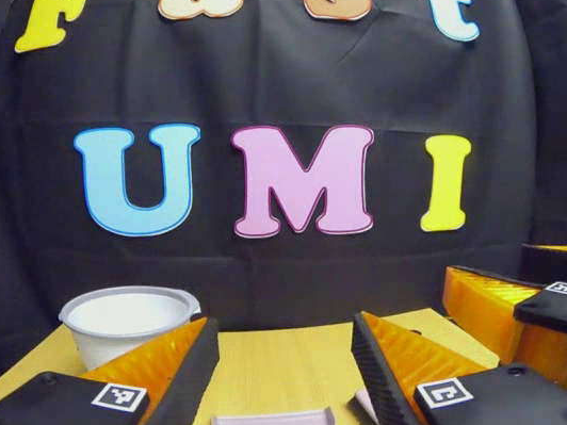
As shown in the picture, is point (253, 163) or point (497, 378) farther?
point (253, 163)

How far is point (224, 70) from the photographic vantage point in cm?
59.8

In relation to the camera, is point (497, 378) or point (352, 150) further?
point (352, 150)

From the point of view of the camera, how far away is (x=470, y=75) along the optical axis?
26.37 inches

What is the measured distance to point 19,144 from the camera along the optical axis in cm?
58.0

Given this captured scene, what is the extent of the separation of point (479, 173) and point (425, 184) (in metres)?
0.154

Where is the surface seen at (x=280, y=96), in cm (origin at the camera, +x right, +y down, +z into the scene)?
(-0.5, -25.2, 61.9)

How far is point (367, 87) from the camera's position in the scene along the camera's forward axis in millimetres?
640

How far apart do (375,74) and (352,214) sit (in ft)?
1.100

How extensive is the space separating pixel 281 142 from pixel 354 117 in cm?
15.8

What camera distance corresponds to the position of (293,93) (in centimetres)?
62.0

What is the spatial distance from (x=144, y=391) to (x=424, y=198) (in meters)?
0.719

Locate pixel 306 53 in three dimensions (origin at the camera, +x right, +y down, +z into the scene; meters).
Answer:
(0.047, -0.358, 0.611)

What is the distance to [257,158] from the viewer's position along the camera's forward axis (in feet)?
2.106

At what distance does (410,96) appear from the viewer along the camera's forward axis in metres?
0.657

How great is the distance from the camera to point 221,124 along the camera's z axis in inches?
24.73

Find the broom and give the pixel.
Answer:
(366, 404)
